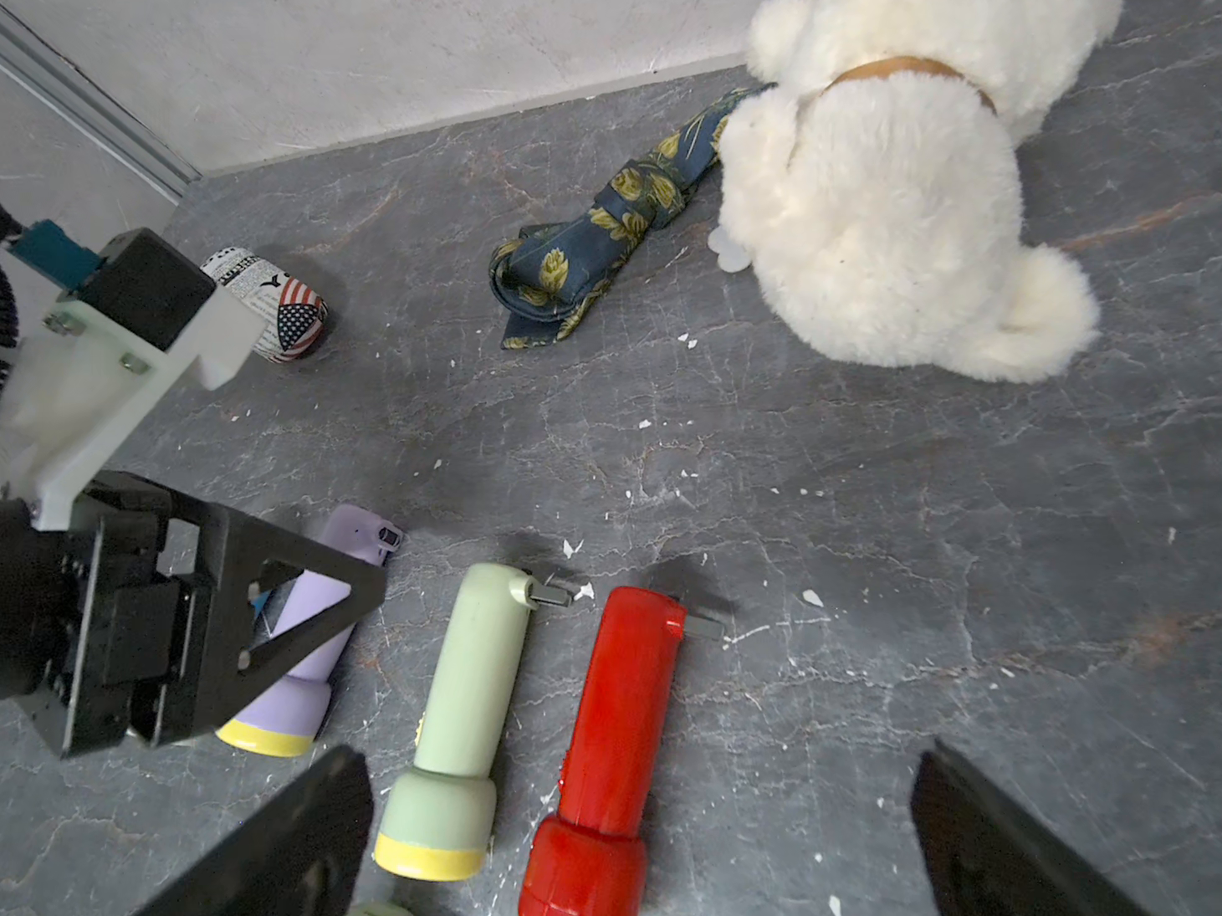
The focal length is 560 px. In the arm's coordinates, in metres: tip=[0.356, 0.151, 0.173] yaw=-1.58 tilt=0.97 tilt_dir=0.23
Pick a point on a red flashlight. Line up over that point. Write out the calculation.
Red flashlight: at (587, 859)
Going straight down, the gripper lands at: (777, 763)
Error right in the image ≈ -0.066 m
Error up in the image ≈ -0.030 m
Image right, in the arm's axes = (cos(yaw), sin(yaw)) = (cos(-1.58), sin(-1.58)) = (-0.009, -1.000)
Image up, in the arm's axes = (-sin(yaw), cos(yaw)) = (1.000, -0.009)
Move = error right × image right + error up × image up = -0.066 × (-0.009, -1.000) + (-0.030) × (1.000, -0.009) = (-0.029, 0.066) m
Goal = tip + move = (0.356, 0.151) + (-0.029, 0.066) = (0.327, 0.217) m
Distance to move = √((-0.029)² + 0.066²) = 0.072 m
Lined up before the move (within 0.02 m)? 0.072 ≥ 0.02, so no
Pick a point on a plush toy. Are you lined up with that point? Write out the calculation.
Plush toy: at (922, 64)
Going straight down, the gripper lands at: (777, 763)
Error right in the image ≈ 0.090 m
Error up in the image ≈ 0.229 m
Image right, in the arm's axes = (cos(yaw), sin(yaw)) = (cos(-1.58), sin(-1.58)) = (-0.009, -1.000)
Image up, in the arm's axes = (-sin(yaw), cos(yaw)) = (1.000, -0.009)
Move = error right × image right + error up × image up = 0.090 × (-0.009, -1.000) + 0.229 × (1.000, -0.009) = (0.228, -0.092) m
Goal = tip + move = (0.356, 0.151) + (0.228, -0.092) = (0.584, 0.059) m
Distance to move = √(0.228² + (-0.092)²) = 0.246 m
Lined up (within 0.02 m)? 0.246 ≥ 0.02, so no
